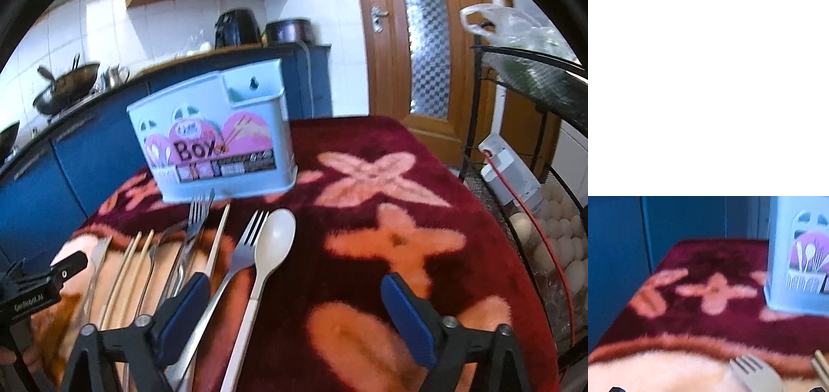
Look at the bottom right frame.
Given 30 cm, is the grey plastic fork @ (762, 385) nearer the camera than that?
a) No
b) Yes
b
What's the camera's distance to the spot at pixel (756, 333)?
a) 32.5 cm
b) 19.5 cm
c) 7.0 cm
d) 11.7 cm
b
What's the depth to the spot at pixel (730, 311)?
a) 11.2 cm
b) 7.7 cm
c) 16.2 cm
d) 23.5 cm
d
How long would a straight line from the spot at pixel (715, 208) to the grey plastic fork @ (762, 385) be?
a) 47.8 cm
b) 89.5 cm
b
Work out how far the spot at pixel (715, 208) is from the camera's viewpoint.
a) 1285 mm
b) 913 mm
b
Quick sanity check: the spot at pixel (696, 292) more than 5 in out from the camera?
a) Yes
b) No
a
